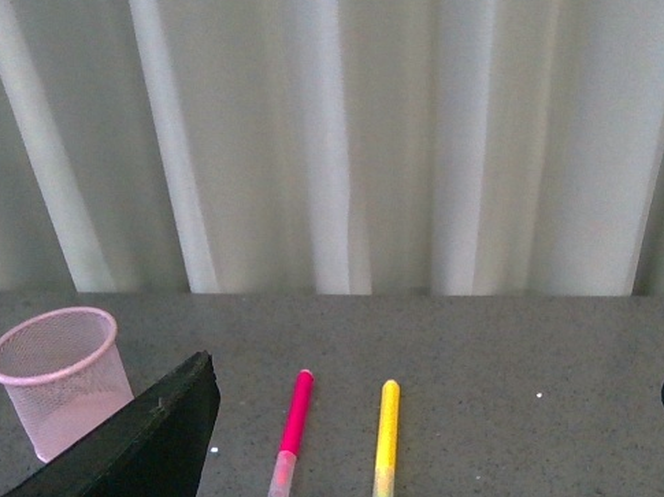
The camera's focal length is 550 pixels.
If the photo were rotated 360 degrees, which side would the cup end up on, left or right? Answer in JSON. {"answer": "left"}
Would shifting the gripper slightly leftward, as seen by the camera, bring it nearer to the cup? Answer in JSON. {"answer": "yes"}
